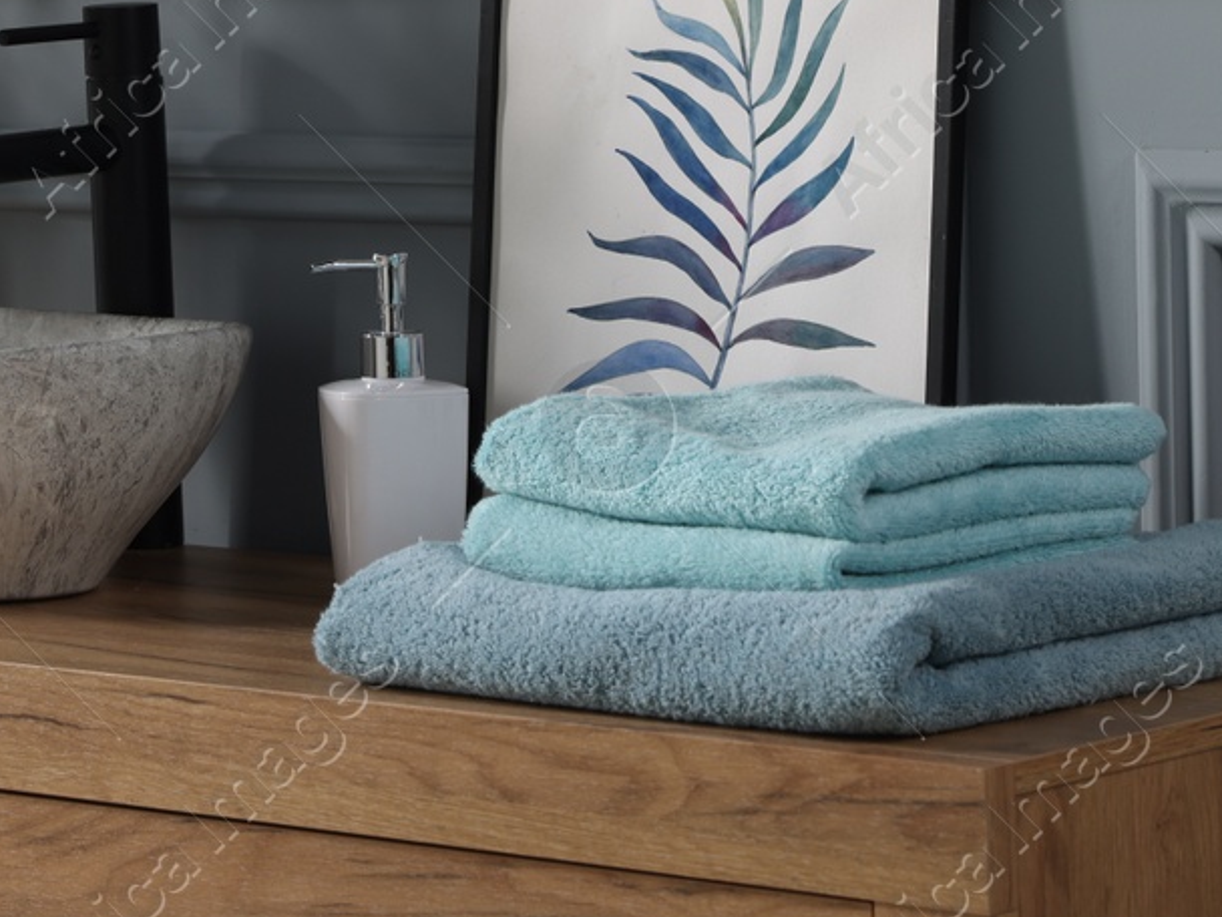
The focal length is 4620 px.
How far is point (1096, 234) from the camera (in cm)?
260.9
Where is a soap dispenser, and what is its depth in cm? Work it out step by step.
Pixel: (392, 437)
Opposite edges: (392, 256), (392, 552)
Span in pixels = 552 - 256 = 296 px
True span ≈ 16.8 cm
Depth = focal length · true span / span in pixels = 4620 · 16.8 / 296 = 262.2 cm
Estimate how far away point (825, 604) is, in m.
2.23
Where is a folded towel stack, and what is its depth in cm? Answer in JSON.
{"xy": [812, 562], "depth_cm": 225.9}
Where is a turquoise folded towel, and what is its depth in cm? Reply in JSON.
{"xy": [829, 640], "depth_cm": 220.3}
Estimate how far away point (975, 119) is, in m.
2.64
